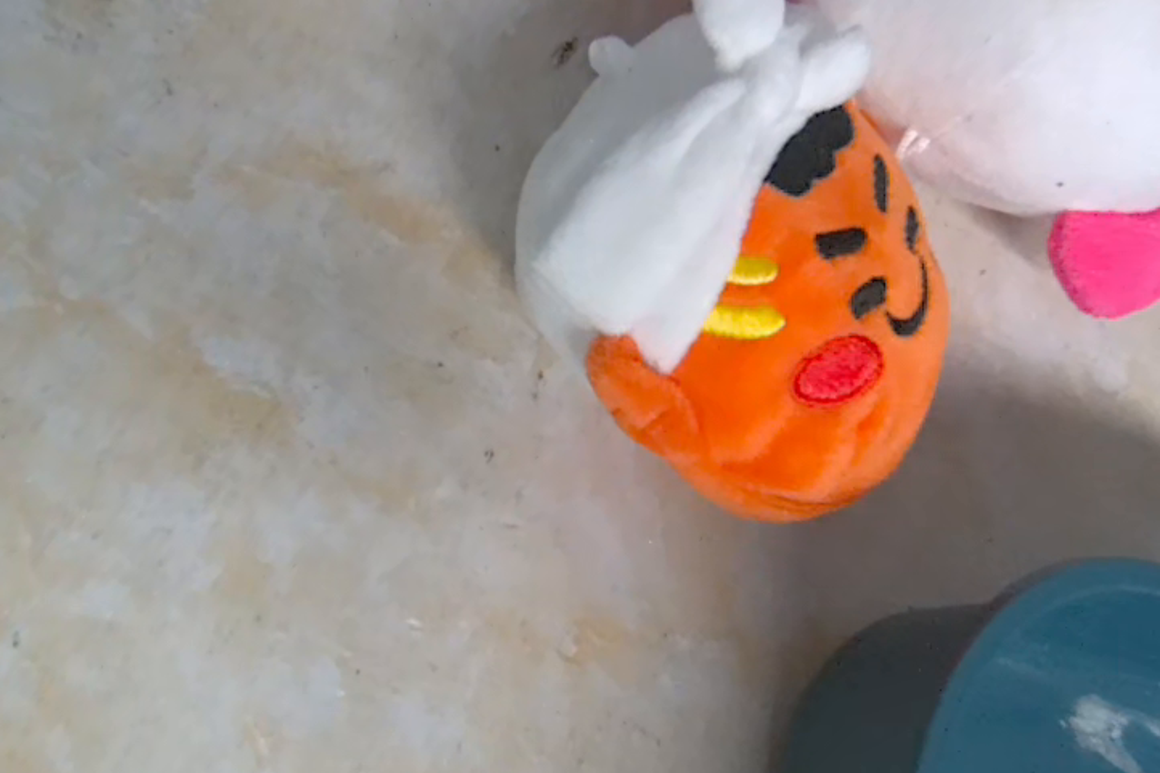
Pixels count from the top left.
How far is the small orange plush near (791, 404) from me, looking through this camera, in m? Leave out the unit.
0.194
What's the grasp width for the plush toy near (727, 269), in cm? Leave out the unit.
9.4
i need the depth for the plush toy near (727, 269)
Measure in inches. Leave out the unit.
7.4
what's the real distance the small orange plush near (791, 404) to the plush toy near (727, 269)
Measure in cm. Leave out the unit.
2.6
